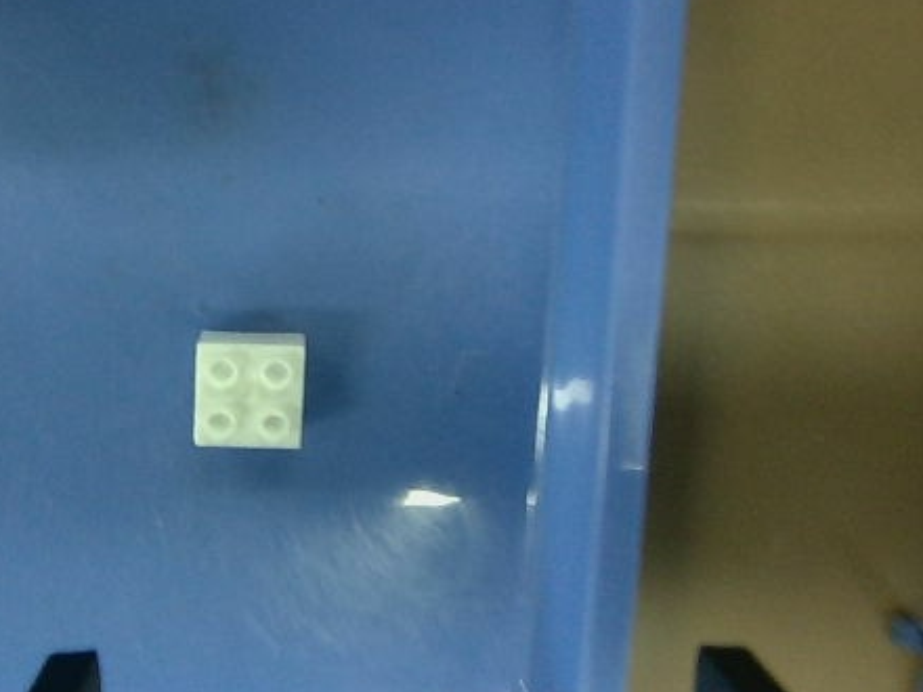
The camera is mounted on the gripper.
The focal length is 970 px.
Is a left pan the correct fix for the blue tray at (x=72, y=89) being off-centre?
yes
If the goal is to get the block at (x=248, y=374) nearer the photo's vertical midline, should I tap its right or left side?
left
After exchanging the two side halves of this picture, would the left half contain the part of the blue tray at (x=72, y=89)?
no
